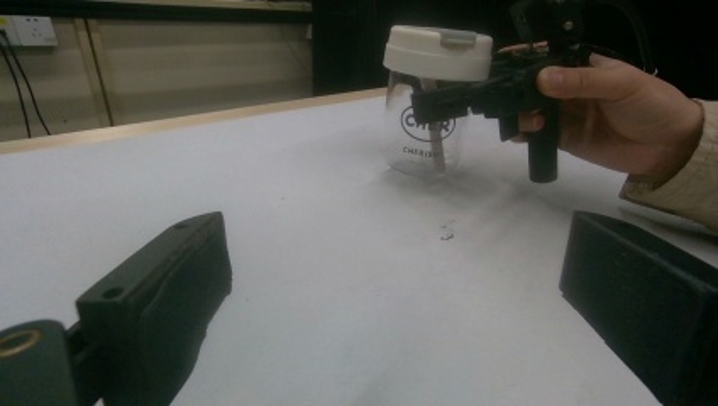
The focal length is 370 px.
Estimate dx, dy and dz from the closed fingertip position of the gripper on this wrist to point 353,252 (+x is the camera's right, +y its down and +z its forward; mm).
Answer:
(-14, 26, 132)

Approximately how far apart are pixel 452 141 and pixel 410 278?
0.451 ft

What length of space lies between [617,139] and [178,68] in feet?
5.076

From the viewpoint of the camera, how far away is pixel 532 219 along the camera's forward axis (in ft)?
0.999

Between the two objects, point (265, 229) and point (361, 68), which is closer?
point (265, 229)

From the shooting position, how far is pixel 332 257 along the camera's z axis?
0.784 feet

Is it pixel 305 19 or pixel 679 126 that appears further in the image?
pixel 305 19

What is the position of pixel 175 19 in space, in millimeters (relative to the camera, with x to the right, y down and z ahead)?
(-663, -664, 1315)

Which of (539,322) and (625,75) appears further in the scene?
(625,75)

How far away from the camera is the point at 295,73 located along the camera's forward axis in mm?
1843

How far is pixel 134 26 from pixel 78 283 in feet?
4.604

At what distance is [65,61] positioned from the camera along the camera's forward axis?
117.0cm

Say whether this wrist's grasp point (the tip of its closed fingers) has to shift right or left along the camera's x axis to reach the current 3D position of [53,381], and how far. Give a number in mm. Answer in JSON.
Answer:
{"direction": "left", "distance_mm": 50}

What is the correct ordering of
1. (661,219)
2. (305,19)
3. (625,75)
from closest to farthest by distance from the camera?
(625,75)
(661,219)
(305,19)

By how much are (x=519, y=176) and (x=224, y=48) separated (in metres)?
1.495

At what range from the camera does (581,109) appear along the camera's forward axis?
0.291 metres

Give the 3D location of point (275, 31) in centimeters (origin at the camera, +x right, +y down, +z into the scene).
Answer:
(-37.9, -77.7, 165.1)

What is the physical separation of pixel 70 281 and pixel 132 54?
4.601 feet

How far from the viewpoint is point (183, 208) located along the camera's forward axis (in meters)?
0.273

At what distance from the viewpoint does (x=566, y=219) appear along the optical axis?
0.309 meters

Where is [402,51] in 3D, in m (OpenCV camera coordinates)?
(0.032, -0.115, 0.277)

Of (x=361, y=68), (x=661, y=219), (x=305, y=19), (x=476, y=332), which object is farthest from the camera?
(x=305, y=19)

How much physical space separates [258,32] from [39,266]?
161.5 cm

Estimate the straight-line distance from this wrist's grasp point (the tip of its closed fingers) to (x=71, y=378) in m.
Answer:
0.082

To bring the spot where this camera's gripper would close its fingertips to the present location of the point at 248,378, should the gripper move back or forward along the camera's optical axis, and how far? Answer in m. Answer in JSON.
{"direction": "forward", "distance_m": 0.048}

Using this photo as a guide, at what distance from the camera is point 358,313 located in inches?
7.88

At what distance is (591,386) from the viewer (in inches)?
6.81
